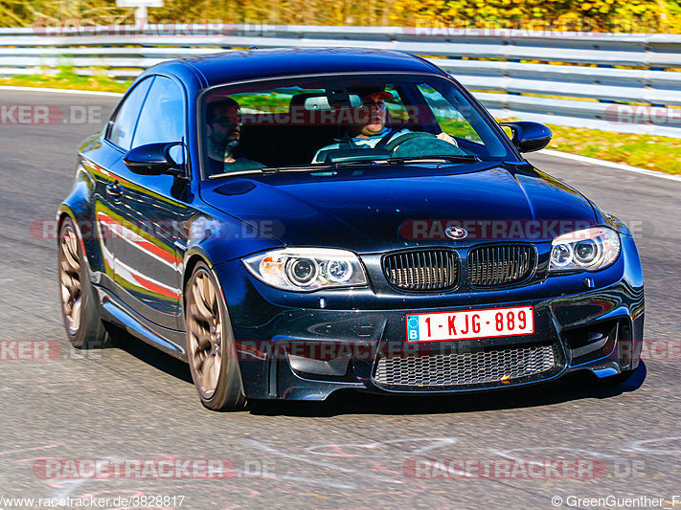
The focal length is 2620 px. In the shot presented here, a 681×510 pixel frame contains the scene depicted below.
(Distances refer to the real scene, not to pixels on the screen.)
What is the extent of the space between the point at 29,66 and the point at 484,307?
47.5 metres

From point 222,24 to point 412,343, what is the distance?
36662 millimetres

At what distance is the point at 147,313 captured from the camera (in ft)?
42.5

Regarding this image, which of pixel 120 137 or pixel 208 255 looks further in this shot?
pixel 120 137

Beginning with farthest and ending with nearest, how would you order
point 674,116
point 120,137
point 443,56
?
point 443,56 → point 674,116 → point 120,137

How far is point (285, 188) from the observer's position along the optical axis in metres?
11.7

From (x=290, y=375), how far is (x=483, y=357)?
0.80 meters

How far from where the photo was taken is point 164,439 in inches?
418

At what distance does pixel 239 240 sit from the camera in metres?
10.9

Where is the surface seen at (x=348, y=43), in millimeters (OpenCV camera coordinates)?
(117, -3223, 39812)

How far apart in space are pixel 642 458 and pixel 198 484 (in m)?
1.69

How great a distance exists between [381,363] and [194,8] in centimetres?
5145

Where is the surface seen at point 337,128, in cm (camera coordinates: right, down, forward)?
(-1, -65, 1346)

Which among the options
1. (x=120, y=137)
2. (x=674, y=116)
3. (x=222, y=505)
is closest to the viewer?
(x=222, y=505)

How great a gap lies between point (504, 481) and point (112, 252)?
16.5 feet

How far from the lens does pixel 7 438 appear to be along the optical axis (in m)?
10.8

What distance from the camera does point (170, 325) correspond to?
1232 centimetres

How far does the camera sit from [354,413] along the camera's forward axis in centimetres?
1126

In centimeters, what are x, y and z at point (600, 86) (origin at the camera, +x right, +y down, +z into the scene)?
(314, -204, 3161)

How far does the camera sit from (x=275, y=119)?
13470 millimetres

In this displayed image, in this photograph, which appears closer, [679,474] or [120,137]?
[679,474]

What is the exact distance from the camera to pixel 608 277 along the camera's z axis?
11.2 metres
